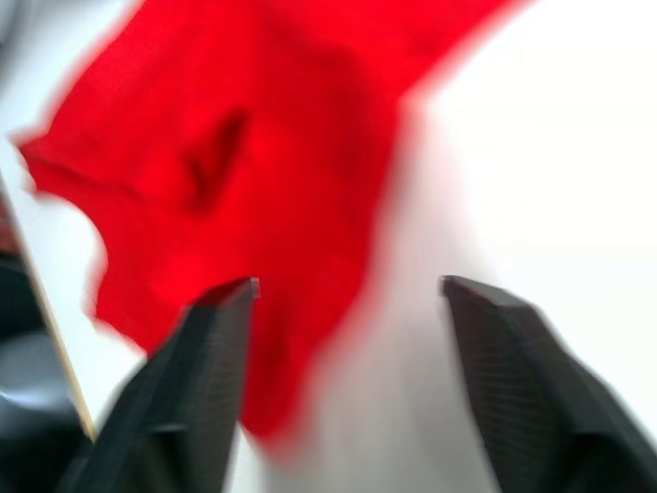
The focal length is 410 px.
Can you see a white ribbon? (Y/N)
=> N
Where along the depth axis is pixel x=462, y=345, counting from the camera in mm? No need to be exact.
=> 94mm
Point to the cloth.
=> x=256, y=131
